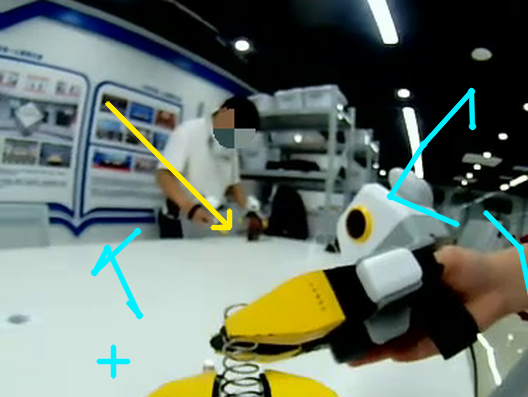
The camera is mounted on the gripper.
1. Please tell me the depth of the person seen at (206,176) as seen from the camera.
Approx. 1.59 meters.
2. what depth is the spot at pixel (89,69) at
Approx. 1.93 meters.
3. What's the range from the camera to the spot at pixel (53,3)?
Approx. 1.52 meters.
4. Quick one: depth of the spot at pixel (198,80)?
Approx. 3.01 meters.
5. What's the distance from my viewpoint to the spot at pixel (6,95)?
Approx. 1.38 meters.
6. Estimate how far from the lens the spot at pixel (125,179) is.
Approx. 2.35 meters.
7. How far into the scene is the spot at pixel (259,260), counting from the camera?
Approx. 1.09 meters.
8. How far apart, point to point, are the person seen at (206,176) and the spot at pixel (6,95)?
Approx. 1.55 meters.
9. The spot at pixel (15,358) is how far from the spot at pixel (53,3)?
Approx. 2.53 meters.
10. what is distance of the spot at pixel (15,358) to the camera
Approx. 0.23 meters.
